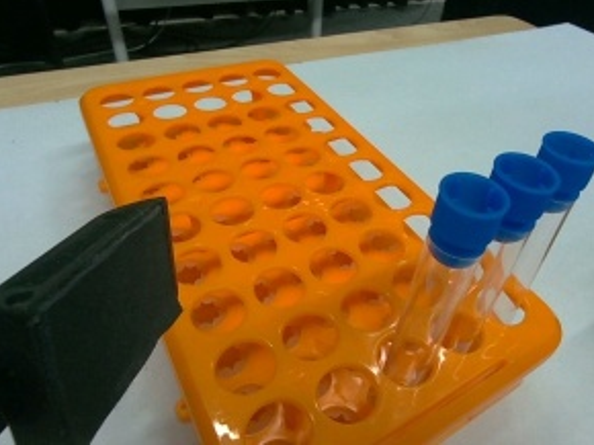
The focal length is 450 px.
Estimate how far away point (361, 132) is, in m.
0.335
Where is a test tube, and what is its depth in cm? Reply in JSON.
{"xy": [457, 214], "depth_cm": 9.6}
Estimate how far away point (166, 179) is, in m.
0.198
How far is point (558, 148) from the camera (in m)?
0.123
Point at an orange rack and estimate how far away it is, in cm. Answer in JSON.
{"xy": [298, 212], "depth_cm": 18.9}
